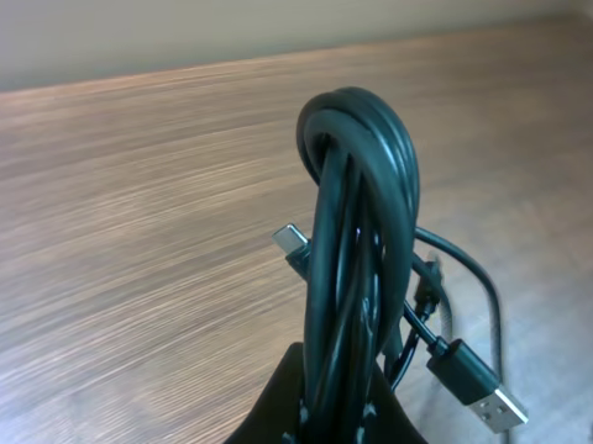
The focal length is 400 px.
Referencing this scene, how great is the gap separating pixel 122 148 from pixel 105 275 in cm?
12.4

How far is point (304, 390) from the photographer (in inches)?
2.79

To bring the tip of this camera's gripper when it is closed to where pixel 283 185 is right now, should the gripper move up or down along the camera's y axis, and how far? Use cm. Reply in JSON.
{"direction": "up", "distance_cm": 6.9}

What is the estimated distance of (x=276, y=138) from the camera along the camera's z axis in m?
0.418

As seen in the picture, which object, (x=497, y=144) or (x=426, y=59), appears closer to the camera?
(x=497, y=144)

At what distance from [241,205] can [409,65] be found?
1.042 ft

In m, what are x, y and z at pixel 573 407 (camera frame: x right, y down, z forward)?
(0.245, 0.165, 0.330)

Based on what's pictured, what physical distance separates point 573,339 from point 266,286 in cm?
30.1

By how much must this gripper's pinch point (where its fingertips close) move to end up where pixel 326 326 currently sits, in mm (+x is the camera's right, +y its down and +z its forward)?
(-2, -15, -22)

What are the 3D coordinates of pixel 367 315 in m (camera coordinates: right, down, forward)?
(0.013, 0.017, 0.073)

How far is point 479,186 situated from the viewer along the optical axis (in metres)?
0.439

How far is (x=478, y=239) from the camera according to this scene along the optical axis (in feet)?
1.319

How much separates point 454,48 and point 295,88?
0.272 meters

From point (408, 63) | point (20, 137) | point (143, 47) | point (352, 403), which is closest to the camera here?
point (352, 403)

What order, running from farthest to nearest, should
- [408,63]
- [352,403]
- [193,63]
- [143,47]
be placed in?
[408,63]
[193,63]
[143,47]
[352,403]

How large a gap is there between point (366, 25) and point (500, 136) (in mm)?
228

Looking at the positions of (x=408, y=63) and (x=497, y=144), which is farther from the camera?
(x=408, y=63)

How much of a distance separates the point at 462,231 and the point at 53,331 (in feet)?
1.199

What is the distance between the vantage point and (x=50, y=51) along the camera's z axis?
381mm

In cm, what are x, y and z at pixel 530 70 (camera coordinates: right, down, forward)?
(35.8, -23.2, 58.0)

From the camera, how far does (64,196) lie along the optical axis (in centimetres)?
34.5

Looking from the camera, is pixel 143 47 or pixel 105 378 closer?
pixel 105 378

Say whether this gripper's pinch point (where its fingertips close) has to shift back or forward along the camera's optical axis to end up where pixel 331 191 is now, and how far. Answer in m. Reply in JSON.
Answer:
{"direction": "back", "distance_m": 0.019}

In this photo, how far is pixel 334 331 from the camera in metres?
0.073

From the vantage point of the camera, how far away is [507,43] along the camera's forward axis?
0.603m

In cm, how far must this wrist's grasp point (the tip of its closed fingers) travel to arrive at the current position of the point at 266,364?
22.6

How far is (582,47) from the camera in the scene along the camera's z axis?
2.140ft
